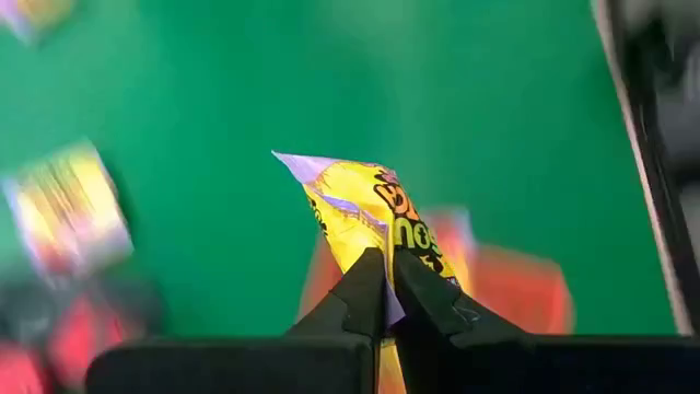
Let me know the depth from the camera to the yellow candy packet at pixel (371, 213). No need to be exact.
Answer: 4 inches, roughly.
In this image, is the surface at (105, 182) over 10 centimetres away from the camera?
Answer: Yes.
